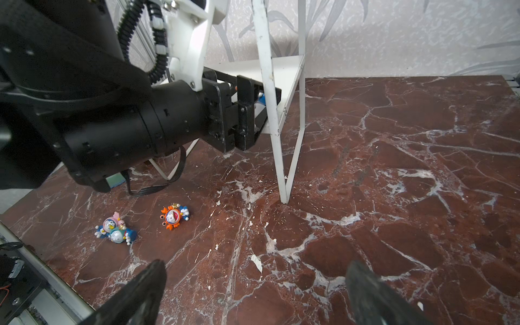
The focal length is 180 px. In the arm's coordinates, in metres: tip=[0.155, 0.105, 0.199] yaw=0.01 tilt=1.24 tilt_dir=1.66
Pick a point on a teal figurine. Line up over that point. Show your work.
Teal figurine: at (119, 235)
Going straight down, the gripper lands at: (287, 316)
Gap right in the picture ≈ -0.294 m
Gap up in the picture ≈ 0.120 m
Picture right, in the arm's axes = (cos(yaw), sin(yaw)) = (cos(0.01), sin(0.01)) = (1.000, 0.010)
Picture up, in the arm's axes = (-sin(yaw), cos(yaw)) = (-0.010, 1.000)
Move = gap right * picture right + gap up * picture up = -0.294 * (1.000, 0.010) + 0.120 * (-0.010, 1.000) = (-0.295, 0.117) m
Target = tip + move = (0.155, 0.105) + (-0.295, 0.117) = (-0.140, 0.222) m
Distance to move = sqrt((-0.295)^2 + 0.117^2) = 0.317 m
Lined up to begin with (within 0.02 m)? 0.317 >= 0.02, so no
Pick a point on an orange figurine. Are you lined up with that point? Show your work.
Orange figurine: at (174, 216)
Going straight down, the gripper lands at: (287, 316)
Gap right in the picture ≈ -0.190 m
Gap up in the picture ≈ 0.144 m
Picture right, in the arm's axes = (cos(yaw), sin(yaw)) = (cos(0.01), sin(0.01)) = (1.000, 0.010)
Picture up, in the arm's axes = (-sin(yaw), cos(yaw)) = (-0.010, 1.000)
Move = gap right * picture right + gap up * picture up = -0.190 * (1.000, 0.010) + 0.144 * (-0.010, 1.000) = (-0.191, 0.142) m
Target = tip + move = (0.155, 0.105) + (-0.191, 0.142) = (-0.036, 0.247) m
Distance to move = sqrt((-0.191)^2 + 0.142^2) = 0.238 m
Lined up (within 0.02 m)? 0.238 >= 0.02, so no
